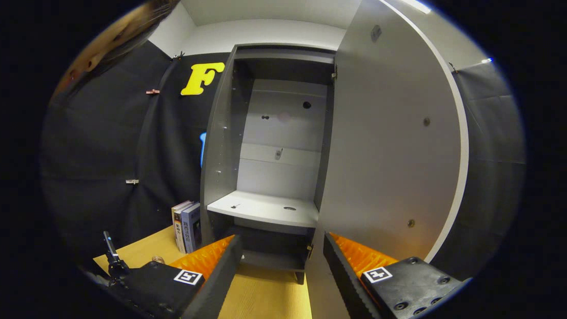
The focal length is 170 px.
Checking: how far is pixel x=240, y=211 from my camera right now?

0.448 m.

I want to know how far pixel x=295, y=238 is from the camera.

0.657 m.

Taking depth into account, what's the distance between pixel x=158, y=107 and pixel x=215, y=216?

0.981 m.

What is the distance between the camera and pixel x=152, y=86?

0.766 m.

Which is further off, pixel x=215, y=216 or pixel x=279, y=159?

Pixel x=279, y=159.

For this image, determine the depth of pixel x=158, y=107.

0.856 m.

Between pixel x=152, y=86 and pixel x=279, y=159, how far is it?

1.074 m.

